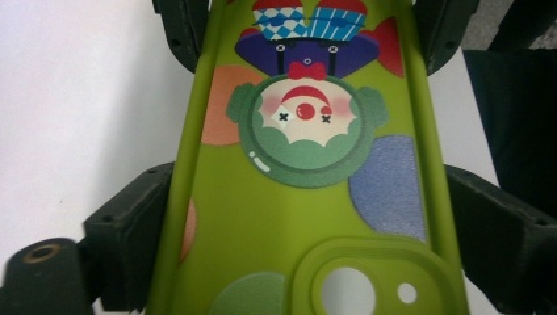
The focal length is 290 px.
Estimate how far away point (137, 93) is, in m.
0.19
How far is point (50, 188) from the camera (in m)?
0.17
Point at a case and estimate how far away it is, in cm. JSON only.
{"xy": [289, 210], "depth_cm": 7.2}
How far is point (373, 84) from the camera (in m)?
0.09
